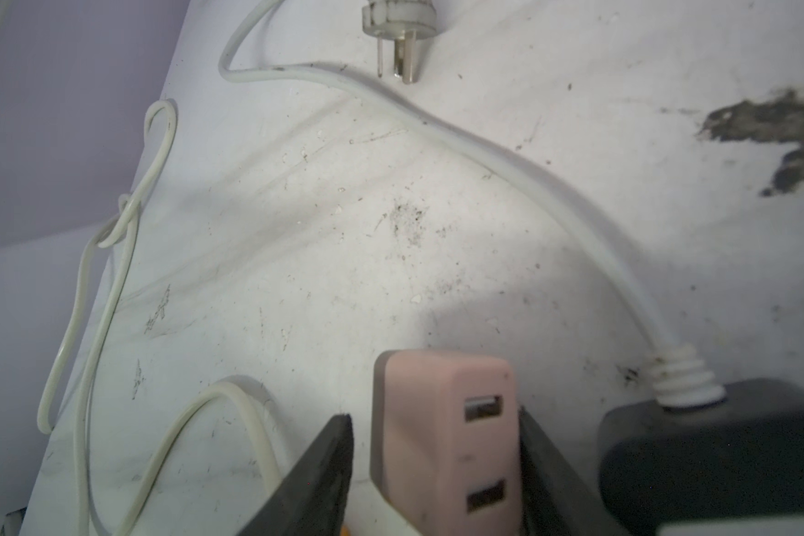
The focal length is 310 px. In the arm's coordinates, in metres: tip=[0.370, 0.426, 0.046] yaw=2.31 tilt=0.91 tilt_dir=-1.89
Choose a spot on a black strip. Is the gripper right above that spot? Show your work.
Black strip: pixel (730, 454)
Where the gripper would land: (457, 414)
Offset right in the image ~ 0.070 m
Offset up in the image ~ 0.004 m
Image right, in the arm's axes = (cos(yaw), sin(yaw)) = (cos(2.31), sin(2.31)) = (-0.674, 0.739)
Image up, in the arm's axes = (-sin(yaw), cos(yaw)) = (-0.739, -0.674)
Move = offset right * image right + offset up * image up = 0.070 * (-0.674, 0.739) + 0.004 * (-0.739, -0.674) = (-0.050, 0.049) m
Goal = tip + move = (0.370, 0.426) + (-0.050, 0.049) = (0.320, 0.475) m
Length of the move = sqrt((-0.050)**2 + 0.049**2) = 0.070 m
Lined up (within 0.02 m)? 0.070 >= 0.02, so no
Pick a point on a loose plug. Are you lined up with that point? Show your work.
Loose plug: pixel (397, 19)
Where the gripper would land: (457, 414)
Offset right in the image ~ -0.005 m
Offset up in the image ~ 0.147 m
Image right, in the arm's axes = (cos(yaw), sin(yaw)) = (cos(2.31), sin(2.31)) = (-0.674, 0.739)
Image up, in the arm's axes = (-sin(yaw), cos(yaw)) = (-0.739, -0.674)
Move = offset right * image right + offset up * image up = -0.005 * (-0.674, 0.739) + 0.147 * (-0.739, -0.674) = (-0.105, -0.103) m
Goal = tip + move = (0.370, 0.426) + (-0.105, -0.103) = (0.265, 0.323) m
Length of the move = sqrt((-0.105)**2 + (-0.103)**2) = 0.147 m
Lined up (within 0.02 m)? 0.147 >= 0.02, so no
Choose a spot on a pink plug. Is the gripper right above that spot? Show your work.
Pink plug: pixel (443, 437)
Where the gripper would land: (457, 414)
Offset right in the image ~ 0.018 m (measured parallel to the ground, though from here the point appears left of the landing spot)
Offset up in the image ~ 0.004 m
Image right, in the arm's axes = (cos(yaw), sin(yaw)) = (cos(2.31), sin(2.31)) = (-0.674, 0.739)
Image up, in the arm's axes = (-sin(yaw), cos(yaw)) = (-0.739, -0.674)
Move = offset right * image right + offset up * image up = 0.018 * (-0.674, 0.739) + 0.004 * (-0.739, -0.674) = (-0.015, 0.011) m
Goal = tip + move = (0.370, 0.426) + (-0.015, 0.011) = (0.355, 0.437) m
Length of the move = sqrt((-0.015)**2 + 0.011**2) = 0.019 m
Lined up (within 0.02 m)? 0.019 < 0.02, so yes
